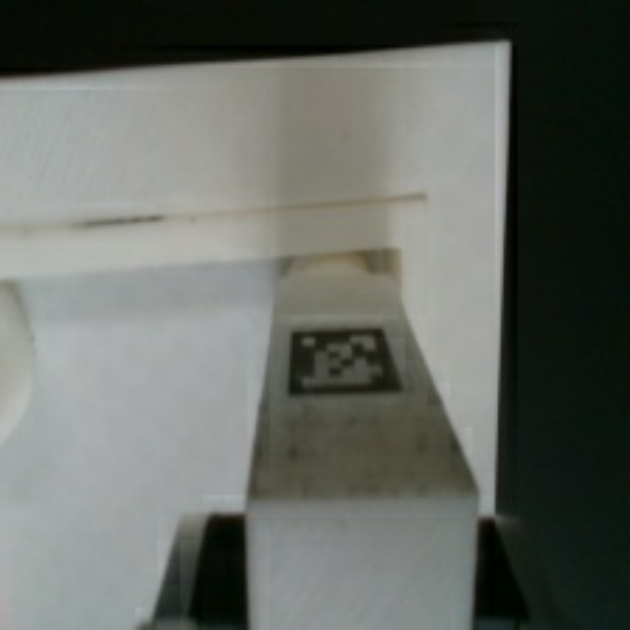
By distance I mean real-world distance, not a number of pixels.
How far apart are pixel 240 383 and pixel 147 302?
0.033 metres

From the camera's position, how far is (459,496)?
62 mm

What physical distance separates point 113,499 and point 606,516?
17.7cm

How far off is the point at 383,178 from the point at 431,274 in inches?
0.76

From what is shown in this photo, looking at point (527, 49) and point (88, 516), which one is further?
point (88, 516)

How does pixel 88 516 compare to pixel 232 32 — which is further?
pixel 88 516

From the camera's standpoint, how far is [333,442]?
2.72 inches

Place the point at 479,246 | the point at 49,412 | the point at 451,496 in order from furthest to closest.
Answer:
the point at 49,412 > the point at 479,246 > the point at 451,496

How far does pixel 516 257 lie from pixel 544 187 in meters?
0.015

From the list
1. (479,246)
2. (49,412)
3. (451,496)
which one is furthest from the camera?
(49,412)

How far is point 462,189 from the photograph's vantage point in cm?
11.4

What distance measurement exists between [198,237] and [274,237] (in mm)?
20

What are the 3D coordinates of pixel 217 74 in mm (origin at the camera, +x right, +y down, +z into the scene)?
(-25, -32, 108)

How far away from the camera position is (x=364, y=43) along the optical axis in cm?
13.3

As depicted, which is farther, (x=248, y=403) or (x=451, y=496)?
(x=248, y=403)

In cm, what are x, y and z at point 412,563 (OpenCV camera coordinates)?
(1.3, 2.0, 6.3)

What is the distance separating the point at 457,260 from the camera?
0.117m

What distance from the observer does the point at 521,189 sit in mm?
142

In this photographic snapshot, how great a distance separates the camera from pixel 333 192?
114mm

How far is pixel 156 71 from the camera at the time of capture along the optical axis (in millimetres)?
108

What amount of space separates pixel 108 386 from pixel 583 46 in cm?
16.3

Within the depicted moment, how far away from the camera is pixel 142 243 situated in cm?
11.5

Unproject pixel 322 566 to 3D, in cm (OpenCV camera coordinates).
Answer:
(0.0, 2.0, 6.2)
